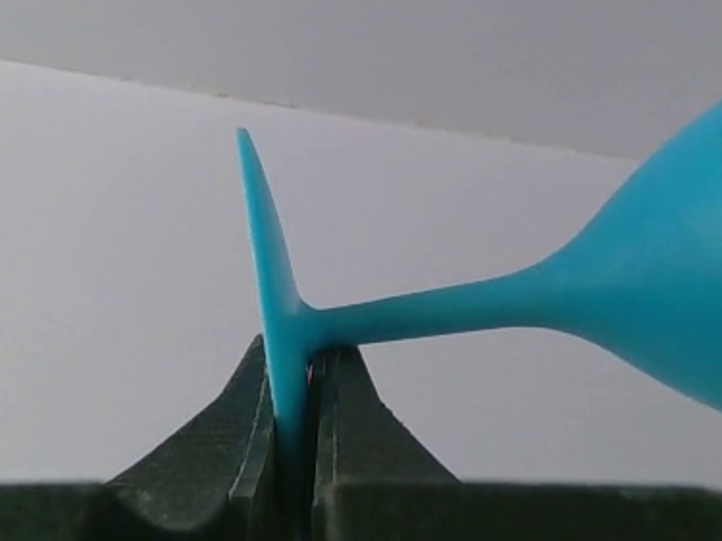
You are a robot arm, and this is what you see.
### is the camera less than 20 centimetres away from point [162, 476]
yep

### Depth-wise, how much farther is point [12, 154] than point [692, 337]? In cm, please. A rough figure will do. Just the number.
38

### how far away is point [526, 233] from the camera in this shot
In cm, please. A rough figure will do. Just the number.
52

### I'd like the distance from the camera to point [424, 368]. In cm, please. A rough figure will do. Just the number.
44

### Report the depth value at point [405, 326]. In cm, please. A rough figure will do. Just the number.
13

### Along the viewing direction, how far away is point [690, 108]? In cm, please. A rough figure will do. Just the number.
56

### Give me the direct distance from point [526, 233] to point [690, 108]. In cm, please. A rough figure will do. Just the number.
17

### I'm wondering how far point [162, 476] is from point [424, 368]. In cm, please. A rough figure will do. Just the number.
37

